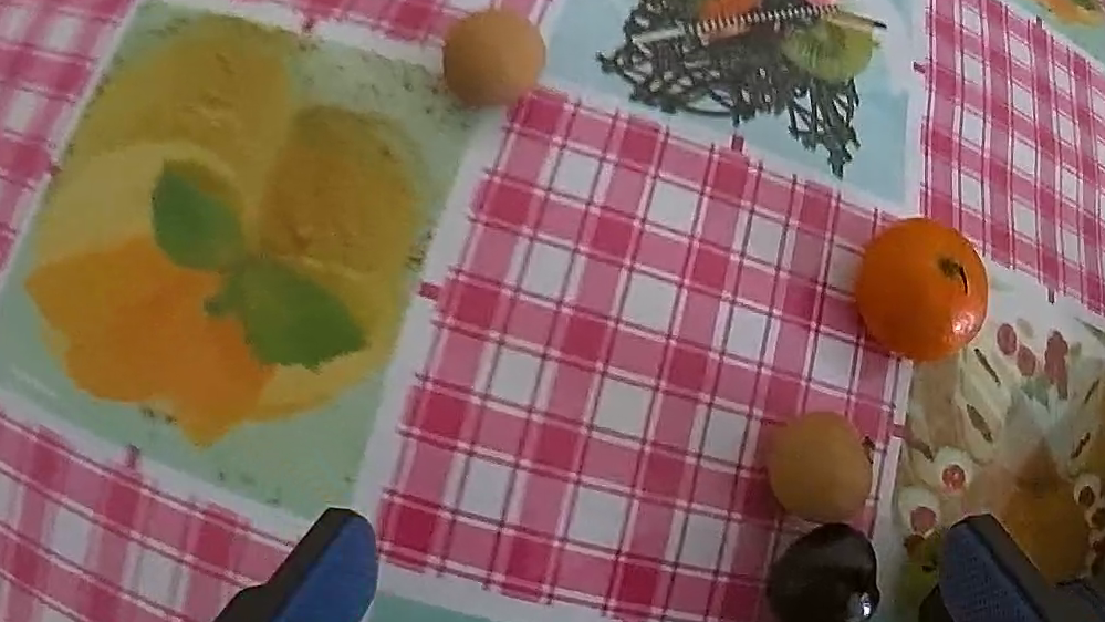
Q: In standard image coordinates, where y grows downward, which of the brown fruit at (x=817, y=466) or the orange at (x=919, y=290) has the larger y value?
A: the brown fruit
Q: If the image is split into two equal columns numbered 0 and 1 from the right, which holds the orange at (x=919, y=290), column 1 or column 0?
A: column 0
